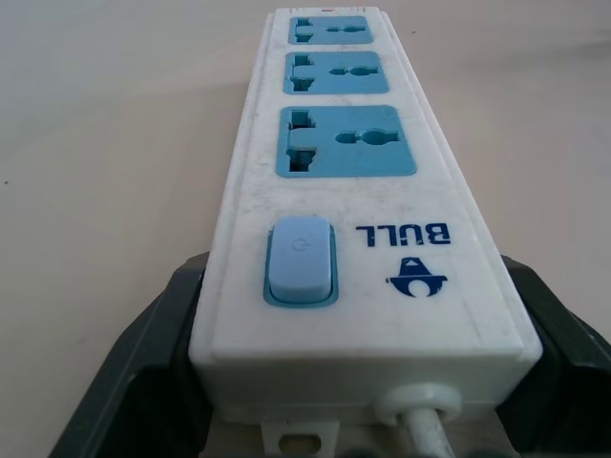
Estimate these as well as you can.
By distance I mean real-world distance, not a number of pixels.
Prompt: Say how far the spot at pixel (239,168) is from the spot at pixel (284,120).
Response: 0.022 m

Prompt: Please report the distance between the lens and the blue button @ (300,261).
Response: 0.064 m

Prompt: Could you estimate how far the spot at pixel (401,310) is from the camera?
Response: 0.061 m

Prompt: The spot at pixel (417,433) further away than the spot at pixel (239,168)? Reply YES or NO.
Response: NO

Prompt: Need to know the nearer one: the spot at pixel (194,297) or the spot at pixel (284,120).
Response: The spot at pixel (194,297)

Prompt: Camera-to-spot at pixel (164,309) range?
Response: 0.067 m

